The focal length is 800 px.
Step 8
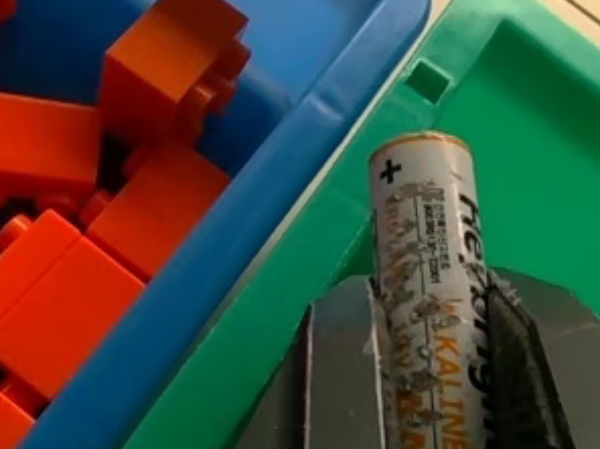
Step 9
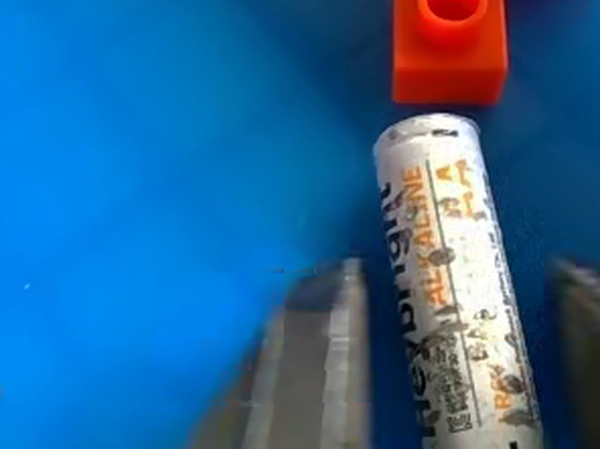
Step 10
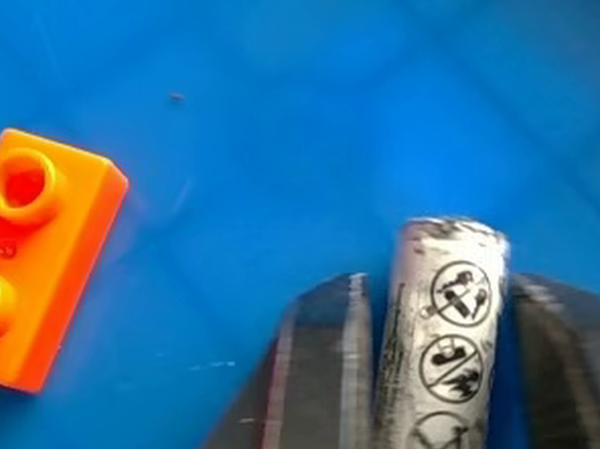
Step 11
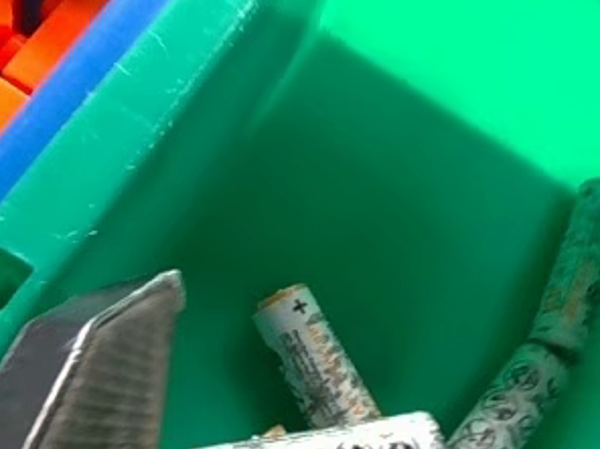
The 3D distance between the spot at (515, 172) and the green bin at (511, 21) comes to 50 millimeters.
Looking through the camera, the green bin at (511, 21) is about 177 millimeters away.
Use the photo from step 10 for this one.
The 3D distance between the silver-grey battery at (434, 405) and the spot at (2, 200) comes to 59 millimeters.
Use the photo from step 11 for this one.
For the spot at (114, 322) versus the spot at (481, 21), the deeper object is the spot at (481, 21).
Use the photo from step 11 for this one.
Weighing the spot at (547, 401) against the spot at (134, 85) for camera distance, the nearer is the spot at (134, 85).
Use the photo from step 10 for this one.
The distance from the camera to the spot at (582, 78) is 111 millimeters.
